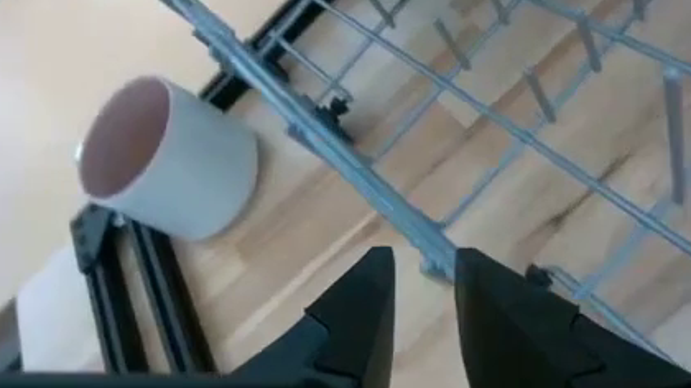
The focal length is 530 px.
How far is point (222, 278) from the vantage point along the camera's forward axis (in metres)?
0.397

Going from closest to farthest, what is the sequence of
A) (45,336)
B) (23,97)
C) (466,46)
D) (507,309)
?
(507,309), (466,46), (45,336), (23,97)

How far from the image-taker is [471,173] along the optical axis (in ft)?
1.012

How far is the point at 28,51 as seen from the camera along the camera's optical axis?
2.580 feet

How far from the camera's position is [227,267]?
398 mm

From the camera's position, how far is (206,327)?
390 mm

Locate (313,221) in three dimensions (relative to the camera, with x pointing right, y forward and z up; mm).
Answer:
(-21, 366, -18)

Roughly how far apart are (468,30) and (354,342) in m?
0.310

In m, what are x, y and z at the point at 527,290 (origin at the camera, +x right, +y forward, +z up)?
(0.028, 0.081, -0.015)

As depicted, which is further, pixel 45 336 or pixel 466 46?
pixel 45 336

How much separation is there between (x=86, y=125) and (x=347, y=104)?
0.368 m

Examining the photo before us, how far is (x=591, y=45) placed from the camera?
28.9cm

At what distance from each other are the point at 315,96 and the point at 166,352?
21.3 centimetres

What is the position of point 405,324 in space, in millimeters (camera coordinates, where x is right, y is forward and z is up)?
(34, 302, -74)

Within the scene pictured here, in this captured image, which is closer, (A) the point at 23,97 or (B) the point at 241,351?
(B) the point at 241,351

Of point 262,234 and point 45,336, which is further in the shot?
point 45,336

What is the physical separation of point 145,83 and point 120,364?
20.6cm

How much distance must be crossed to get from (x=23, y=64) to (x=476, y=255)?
85.5cm

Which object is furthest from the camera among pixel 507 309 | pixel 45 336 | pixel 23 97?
pixel 23 97

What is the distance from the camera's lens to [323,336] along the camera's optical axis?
0.068m

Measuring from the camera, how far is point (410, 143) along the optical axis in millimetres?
340

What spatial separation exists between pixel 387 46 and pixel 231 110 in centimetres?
15.3

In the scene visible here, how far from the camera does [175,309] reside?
39.4cm
